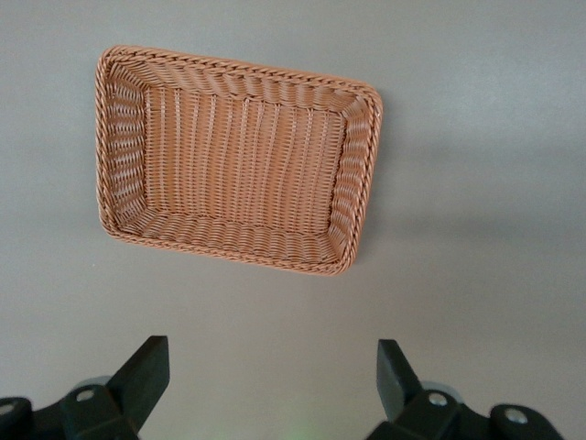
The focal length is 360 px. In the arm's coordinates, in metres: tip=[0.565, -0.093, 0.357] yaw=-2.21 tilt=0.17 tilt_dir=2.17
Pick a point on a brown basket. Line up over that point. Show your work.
Brown basket: at (231, 159)
Going straight down, the gripper lands at: (302, 206)
Error right in the image ≈ -0.098 m
Error up in the image ≈ 0.067 m
Image right, in the arm's axes = (cos(yaw), sin(yaw)) = (cos(-2.21), sin(-2.21)) = (-0.597, -0.803)
Image up, in the arm's axes = (-sin(yaw), cos(yaw)) = (0.803, -0.597)
Move = error right · image right + error up · image up = -0.098 · (-0.597, -0.803) + 0.067 · (0.803, -0.597) = (0.112, 0.039) m
Goal = tip + move = (0.565, -0.093) + (0.112, 0.039) = (0.677, -0.054) m
Distance to move = √(0.112² + 0.039²) = 0.119 m
Lined up to begin with (within 0.02 m)? 0.119 ≥ 0.02, so no
